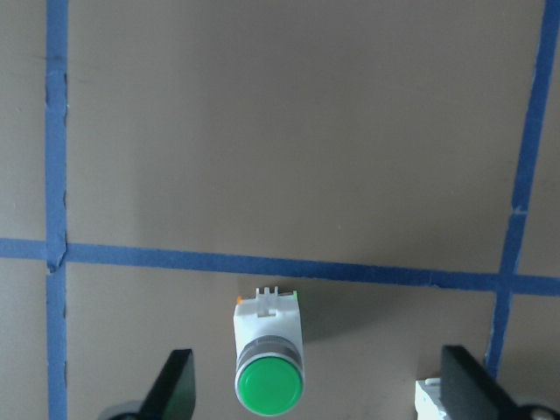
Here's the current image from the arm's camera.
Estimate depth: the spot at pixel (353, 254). roughly 8.4in
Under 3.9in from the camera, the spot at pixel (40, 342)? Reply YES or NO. NO
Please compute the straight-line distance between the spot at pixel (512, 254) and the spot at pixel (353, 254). roughly 3.4in
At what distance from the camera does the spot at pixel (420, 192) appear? roughly 8.3in
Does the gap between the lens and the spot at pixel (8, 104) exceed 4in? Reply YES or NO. YES
